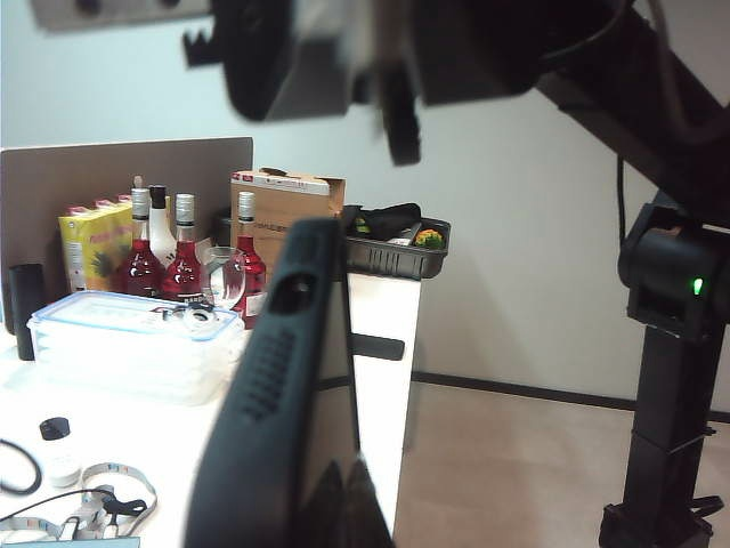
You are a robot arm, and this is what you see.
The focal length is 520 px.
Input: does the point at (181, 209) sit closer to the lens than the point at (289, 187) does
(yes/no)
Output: Yes
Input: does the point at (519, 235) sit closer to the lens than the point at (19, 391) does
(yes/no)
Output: No
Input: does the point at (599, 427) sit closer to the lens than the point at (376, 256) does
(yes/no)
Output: No
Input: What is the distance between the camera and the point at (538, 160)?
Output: About 2.12 m
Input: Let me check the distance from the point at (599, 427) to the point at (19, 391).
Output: About 2.11 m
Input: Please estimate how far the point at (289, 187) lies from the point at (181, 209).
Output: About 0.33 m
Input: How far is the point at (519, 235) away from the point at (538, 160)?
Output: About 0.32 m
